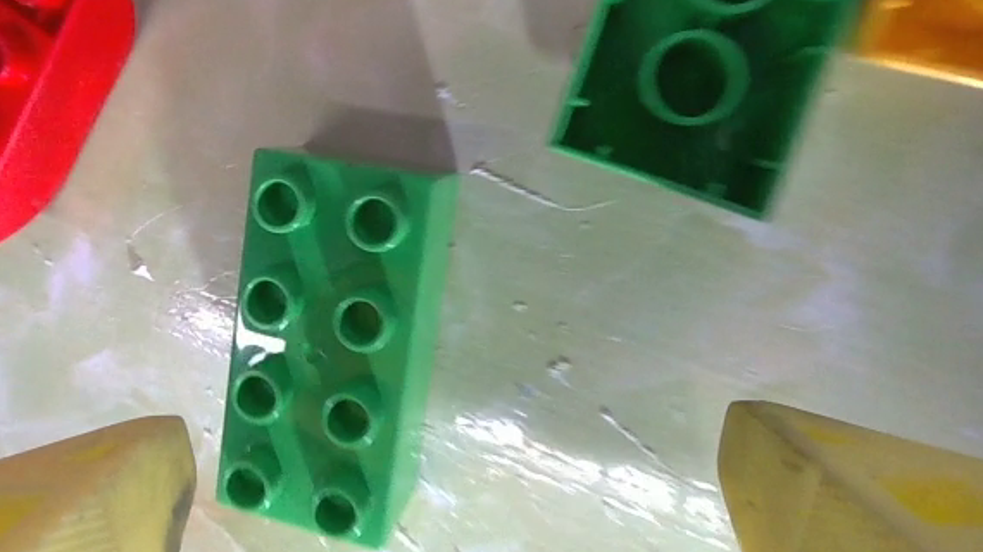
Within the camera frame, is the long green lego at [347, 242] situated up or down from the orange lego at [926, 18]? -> down
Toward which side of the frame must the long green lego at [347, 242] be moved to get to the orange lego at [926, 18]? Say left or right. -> right
